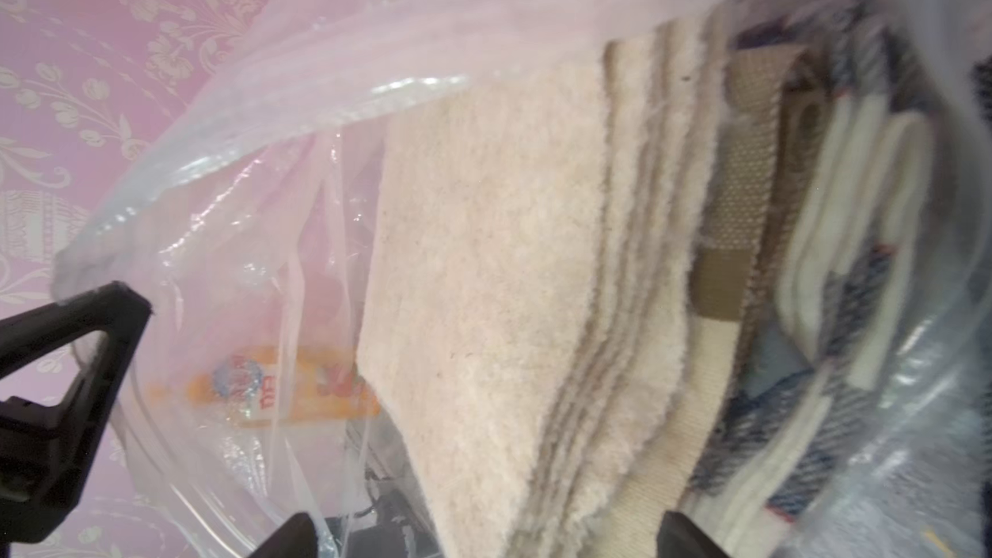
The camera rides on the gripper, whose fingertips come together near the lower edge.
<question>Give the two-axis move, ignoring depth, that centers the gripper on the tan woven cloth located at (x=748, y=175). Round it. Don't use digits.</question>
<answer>Eight centimetres to the right / seven centimetres up.</answer>
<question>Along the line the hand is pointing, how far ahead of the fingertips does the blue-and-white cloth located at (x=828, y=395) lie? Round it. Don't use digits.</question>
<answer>Six centimetres.</answer>
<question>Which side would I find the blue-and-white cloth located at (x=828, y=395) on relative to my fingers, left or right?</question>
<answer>Right.</answer>
